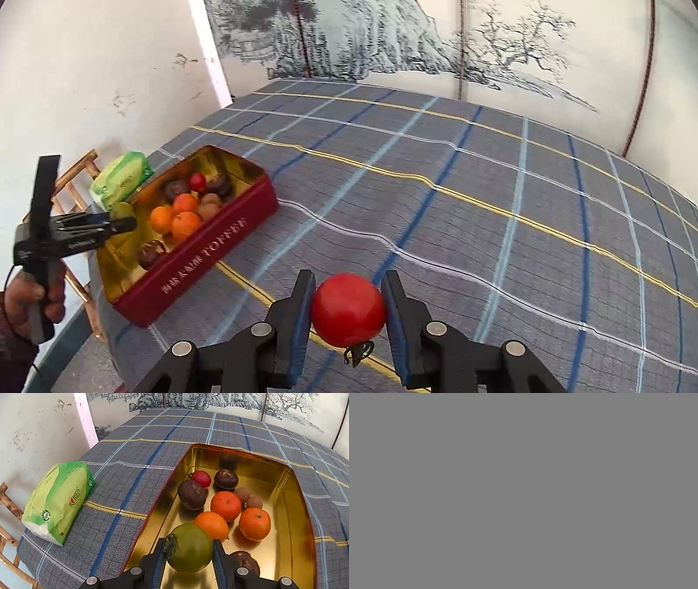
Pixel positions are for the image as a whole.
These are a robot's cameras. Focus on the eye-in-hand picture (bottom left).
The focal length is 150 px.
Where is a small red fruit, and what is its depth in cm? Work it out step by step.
Pixel: (201, 479)
Opposite edges: (193, 472), (210, 484)
Apparent span = sqrt((210 - 193)^2 + (484 - 472)^2) = 21 px
Physical span ≈ 2.9 cm
Distance = focal length * physical span / apparent span = 150 * 2.9 / 21 = 20.7 cm
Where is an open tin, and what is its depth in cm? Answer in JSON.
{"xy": [307, 533], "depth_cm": 13.1}
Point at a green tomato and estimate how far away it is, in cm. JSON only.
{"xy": [190, 547], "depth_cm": 10.4}
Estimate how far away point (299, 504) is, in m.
0.17
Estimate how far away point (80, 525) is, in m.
0.18
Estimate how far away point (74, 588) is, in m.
0.12
